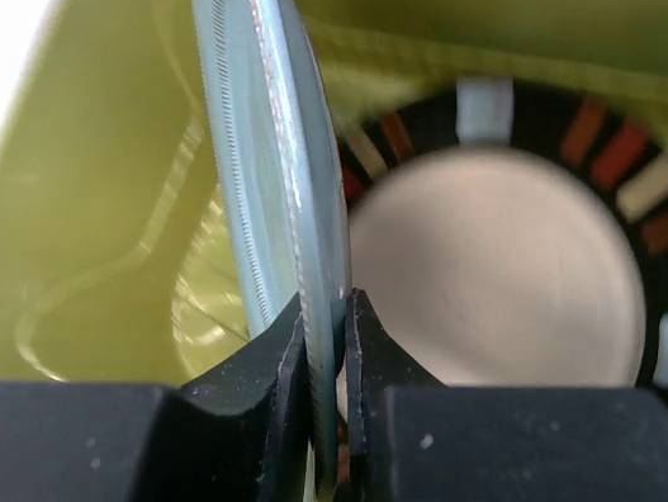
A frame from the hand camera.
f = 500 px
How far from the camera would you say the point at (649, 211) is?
roughly 197 mm
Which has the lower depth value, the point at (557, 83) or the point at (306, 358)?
the point at (306, 358)
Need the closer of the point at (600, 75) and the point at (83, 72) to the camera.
the point at (600, 75)
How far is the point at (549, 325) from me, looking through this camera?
roughly 212 mm
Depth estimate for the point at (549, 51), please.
roughly 210 mm
